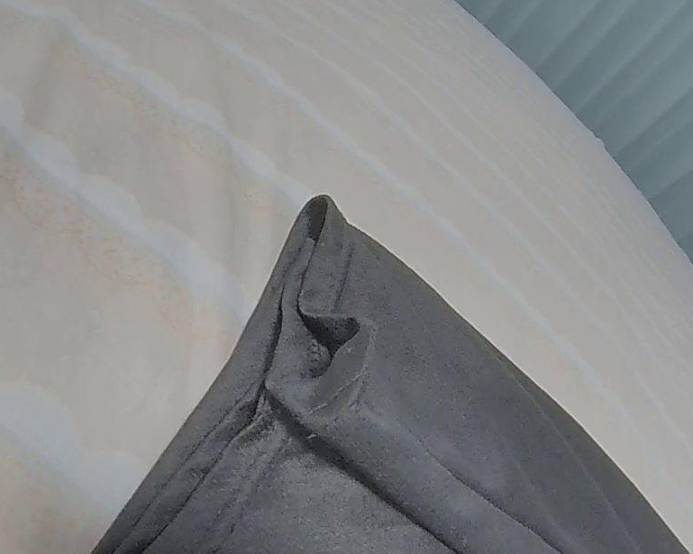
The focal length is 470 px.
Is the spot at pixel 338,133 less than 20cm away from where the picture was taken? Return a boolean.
false
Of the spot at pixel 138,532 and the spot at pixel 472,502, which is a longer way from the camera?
spot at pixel 472,502
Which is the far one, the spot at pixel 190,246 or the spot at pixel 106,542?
spot at pixel 190,246
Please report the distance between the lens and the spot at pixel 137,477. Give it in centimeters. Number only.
10.6
